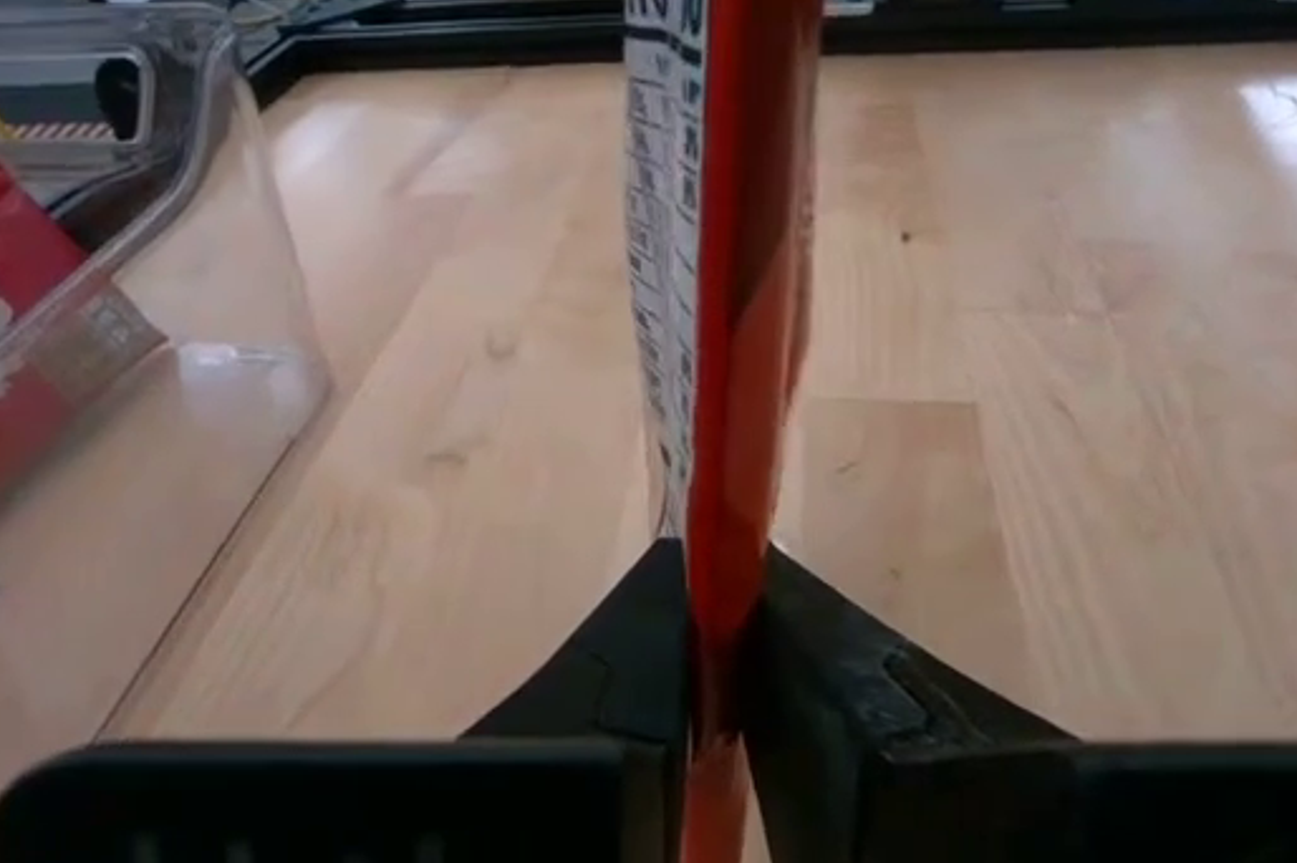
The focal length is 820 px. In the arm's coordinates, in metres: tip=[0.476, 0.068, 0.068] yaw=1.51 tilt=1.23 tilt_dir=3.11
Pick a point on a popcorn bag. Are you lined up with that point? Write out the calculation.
Popcorn bag: pixel (727, 223)
Spot straight below the gripper: (726, 827)
Error right in the picture ≈ 0.002 m
Error up in the picture ≈ -0.014 m (measured parallel to the ground, though from here the point appears above the landing spot)
Picture right, in the arm's axes = (cos(yaw), sin(yaw)) = (cos(1.51), sin(1.51)) = (0.061, 0.998)
Picture up, in the arm's axes = (-sin(yaw), cos(yaw)) = (-0.998, 0.061)
Move = error right × picture right + error up × picture up = 0.002 × (0.061, 0.998) + (-0.014) × (-0.998, 0.061) = (0.014, 0.001) m
Target = tip + move = (0.476, 0.068) + (0.014, 0.001) = (0.490, 0.069) m
Length of the move = √(0.014² + 0.001²) = 0.014 m
Lined up (within 0.02 m)? 0.014 < 0.02, so yes
